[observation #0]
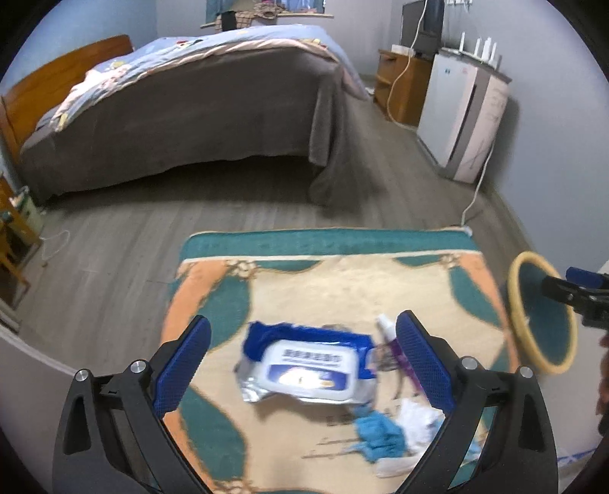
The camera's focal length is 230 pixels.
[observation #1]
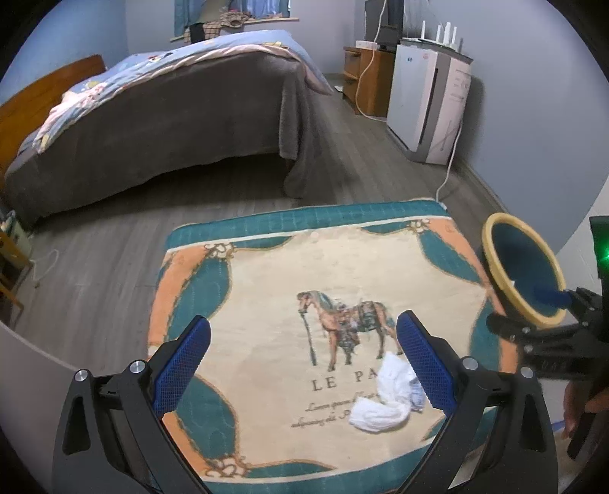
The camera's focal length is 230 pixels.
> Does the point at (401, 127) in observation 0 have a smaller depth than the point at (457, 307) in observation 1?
no
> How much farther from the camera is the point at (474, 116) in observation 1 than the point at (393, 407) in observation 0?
20.6 inches
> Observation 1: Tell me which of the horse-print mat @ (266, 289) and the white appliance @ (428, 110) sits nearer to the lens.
the horse-print mat
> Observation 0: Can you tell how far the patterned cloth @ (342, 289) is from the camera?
12.2 inches
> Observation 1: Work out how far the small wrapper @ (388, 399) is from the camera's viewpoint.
8.0 inches
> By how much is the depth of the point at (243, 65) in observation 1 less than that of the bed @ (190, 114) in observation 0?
3.0 inches
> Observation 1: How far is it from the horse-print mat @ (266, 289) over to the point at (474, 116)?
45.7 inches
